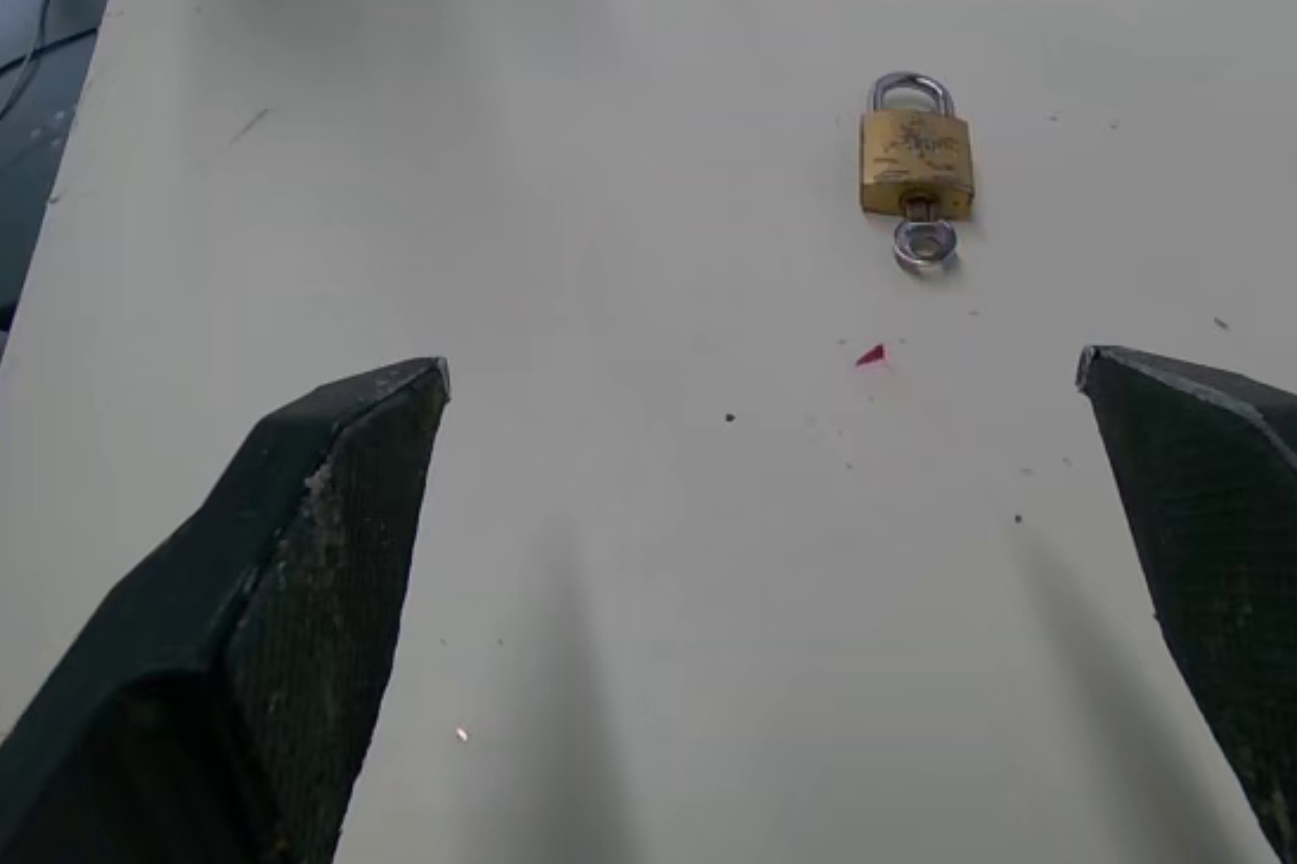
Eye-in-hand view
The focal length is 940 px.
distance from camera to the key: 20cm
